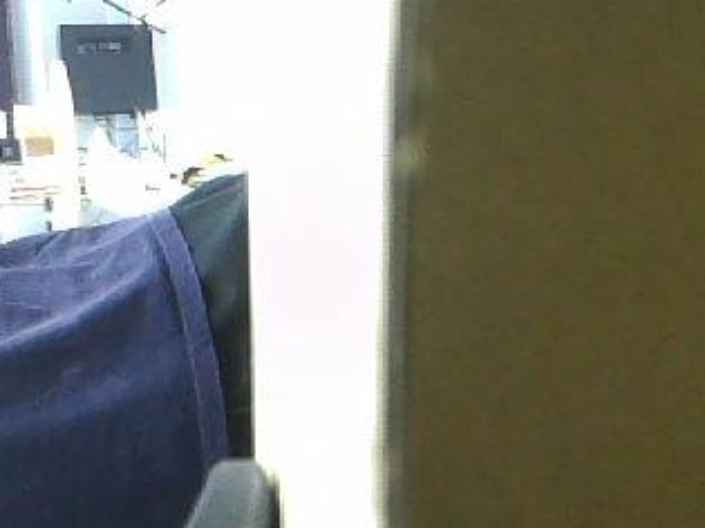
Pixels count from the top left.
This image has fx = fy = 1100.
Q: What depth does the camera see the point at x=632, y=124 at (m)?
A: roughly 0.079 meters
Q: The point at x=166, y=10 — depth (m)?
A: roughly 4.334 meters
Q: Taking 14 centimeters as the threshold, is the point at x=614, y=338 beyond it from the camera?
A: no
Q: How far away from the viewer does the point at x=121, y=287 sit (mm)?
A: roughly 845 millimeters
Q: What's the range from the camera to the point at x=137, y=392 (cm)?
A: roughly 81.0 centimeters
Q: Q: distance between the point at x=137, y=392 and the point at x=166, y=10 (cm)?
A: roughly 373.8 centimeters
